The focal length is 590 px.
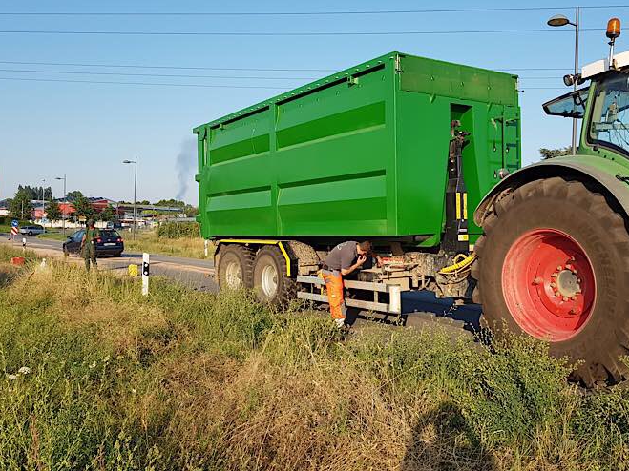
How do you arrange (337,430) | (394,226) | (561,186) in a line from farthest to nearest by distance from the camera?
(394,226), (561,186), (337,430)

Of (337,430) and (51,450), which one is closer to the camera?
(51,450)

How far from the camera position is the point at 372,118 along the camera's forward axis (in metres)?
7.18

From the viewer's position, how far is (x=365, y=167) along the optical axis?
23.9ft

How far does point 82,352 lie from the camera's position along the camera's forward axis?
5505 mm

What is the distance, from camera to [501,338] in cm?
508

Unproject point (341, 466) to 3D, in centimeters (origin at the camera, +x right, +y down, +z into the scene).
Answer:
(15, 132, 334)

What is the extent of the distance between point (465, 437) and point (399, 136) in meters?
3.99

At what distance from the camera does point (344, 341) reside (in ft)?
20.1

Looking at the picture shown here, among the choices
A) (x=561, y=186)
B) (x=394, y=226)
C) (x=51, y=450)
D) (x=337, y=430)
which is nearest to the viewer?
(x=51, y=450)

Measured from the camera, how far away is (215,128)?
1154cm

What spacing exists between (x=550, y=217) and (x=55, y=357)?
4350 mm

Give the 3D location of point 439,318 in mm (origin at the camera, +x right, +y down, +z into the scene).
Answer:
(1767, 1179, 8280)

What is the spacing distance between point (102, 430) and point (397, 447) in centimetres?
184

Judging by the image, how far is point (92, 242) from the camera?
53.8 ft

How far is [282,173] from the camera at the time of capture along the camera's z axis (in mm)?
9181

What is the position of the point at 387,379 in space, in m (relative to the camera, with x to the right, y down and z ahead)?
(0.55, 1.09, 4.44)

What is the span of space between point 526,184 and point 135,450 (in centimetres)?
388

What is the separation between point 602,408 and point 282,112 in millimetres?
6744

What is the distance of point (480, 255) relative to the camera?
5.61m

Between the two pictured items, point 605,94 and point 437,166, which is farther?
point 437,166

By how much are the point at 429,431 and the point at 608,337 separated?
5.17 feet
